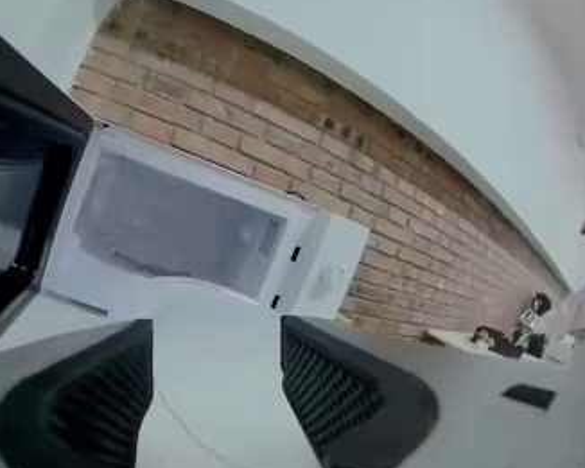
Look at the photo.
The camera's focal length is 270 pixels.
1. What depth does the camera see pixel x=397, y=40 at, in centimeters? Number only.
70.4
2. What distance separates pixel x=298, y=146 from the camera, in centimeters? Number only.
77.8
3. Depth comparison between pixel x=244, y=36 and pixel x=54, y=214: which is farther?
pixel x=244, y=36
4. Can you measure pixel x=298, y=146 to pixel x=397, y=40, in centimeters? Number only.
45.1
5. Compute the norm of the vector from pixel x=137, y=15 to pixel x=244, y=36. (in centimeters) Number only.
30.8
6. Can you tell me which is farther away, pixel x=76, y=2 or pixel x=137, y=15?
pixel x=137, y=15
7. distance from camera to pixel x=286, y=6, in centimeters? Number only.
52.5
